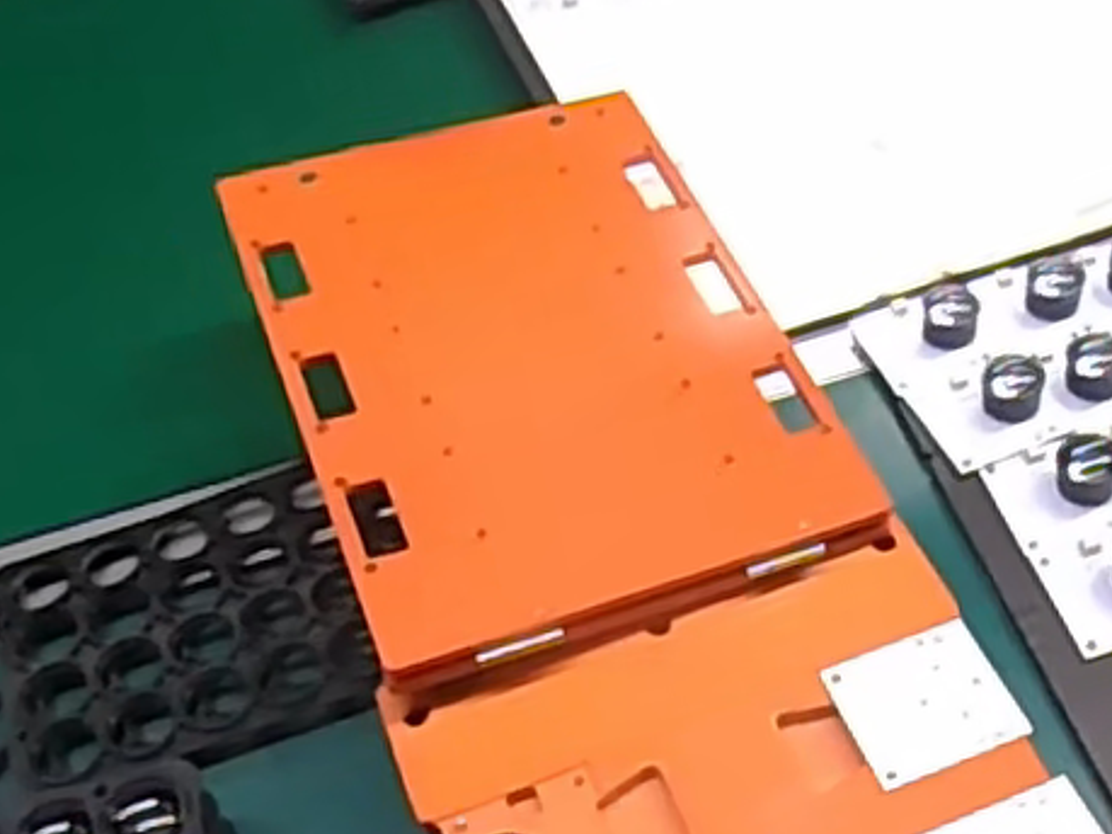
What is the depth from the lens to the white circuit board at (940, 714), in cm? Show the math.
Opposite edges: (851, 738), (1000, 677)
Actual span across the view ~ 4.6 cm
Apparent span = sqrt((1000 - 851)**2 + (738 - 677)**2) = 161 px
Focal length ~ 1450 px
Distance from the camera = focal length * actual span / apparent span = 1450 * 4.6 / 161 = 41.4 cm
